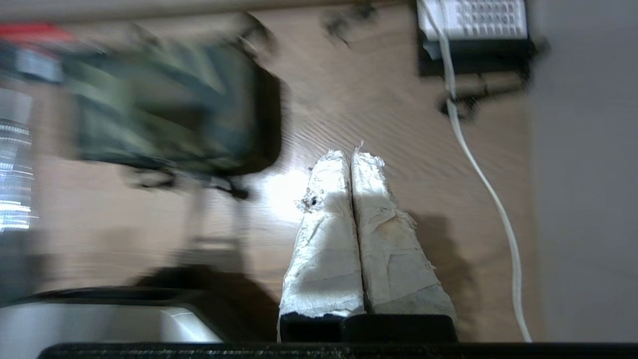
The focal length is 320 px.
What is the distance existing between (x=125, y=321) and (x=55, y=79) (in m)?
0.628

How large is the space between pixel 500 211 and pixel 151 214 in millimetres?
733

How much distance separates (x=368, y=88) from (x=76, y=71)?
537 mm

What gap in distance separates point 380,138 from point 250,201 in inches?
11.92

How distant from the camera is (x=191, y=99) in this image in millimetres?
529

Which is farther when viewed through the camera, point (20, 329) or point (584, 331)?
point (584, 331)

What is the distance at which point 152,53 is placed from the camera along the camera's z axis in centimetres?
53.3

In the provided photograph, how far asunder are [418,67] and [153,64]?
0.496m

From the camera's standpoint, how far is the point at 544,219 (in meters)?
0.607

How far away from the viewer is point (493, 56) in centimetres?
60.9

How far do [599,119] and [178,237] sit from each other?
77.6cm

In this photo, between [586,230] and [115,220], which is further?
[115,220]

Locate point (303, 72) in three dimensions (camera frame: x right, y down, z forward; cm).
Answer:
(-3.7, -23.5, 69.5)

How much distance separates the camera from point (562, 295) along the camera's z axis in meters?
0.568

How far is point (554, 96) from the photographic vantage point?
0.562 metres

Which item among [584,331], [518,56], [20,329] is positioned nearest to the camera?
[20,329]

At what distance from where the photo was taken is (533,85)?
0.622 m

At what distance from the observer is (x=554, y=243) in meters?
0.581

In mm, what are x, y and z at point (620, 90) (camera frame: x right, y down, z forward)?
(400, -122, 426)

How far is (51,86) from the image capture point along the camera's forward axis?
74.5 cm

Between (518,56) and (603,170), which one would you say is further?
(518,56)

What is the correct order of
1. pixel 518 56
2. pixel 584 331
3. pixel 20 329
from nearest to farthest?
pixel 20 329, pixel 584 331, pixel 518 56

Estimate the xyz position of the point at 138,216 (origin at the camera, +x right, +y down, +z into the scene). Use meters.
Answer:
(-0.399, 0.076, 0.704)
